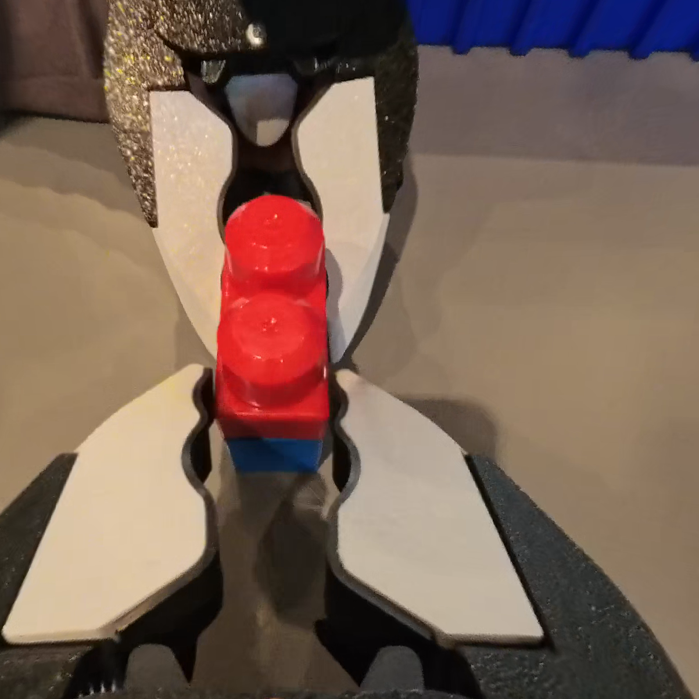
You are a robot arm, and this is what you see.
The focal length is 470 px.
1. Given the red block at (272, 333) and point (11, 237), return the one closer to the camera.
the red block at (272, 333)
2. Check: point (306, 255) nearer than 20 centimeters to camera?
yes
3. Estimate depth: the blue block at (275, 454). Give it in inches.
about 5.7 inches
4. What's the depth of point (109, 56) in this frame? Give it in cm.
about 14.8 centimeters
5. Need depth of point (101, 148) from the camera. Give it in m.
about 0.243 meters
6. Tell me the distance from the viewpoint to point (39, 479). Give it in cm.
about 7.5 centimeters
